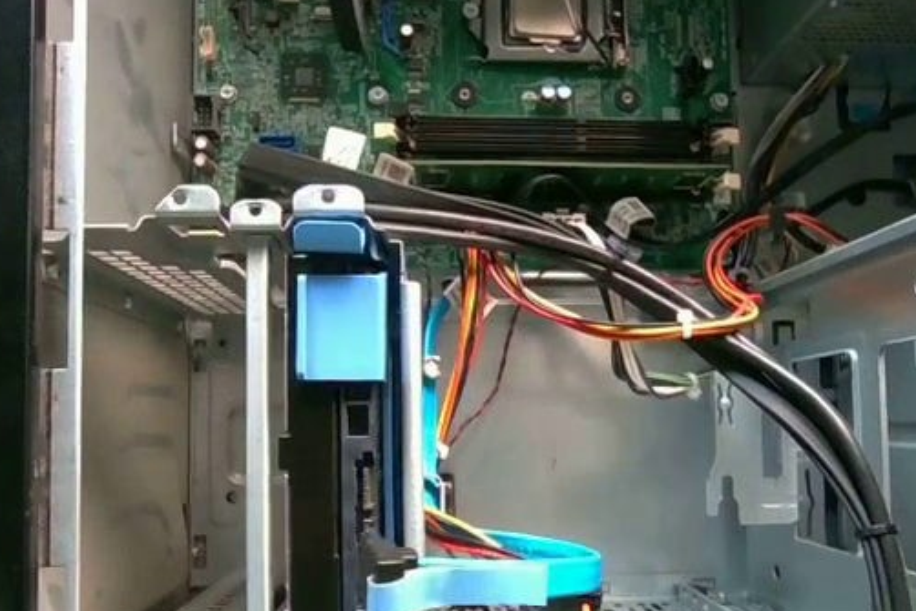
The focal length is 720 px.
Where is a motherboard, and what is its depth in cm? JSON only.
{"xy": [528, 77], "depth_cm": 32.6}
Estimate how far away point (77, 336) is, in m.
0.163
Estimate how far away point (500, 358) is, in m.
0.338
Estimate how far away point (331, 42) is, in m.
0.322
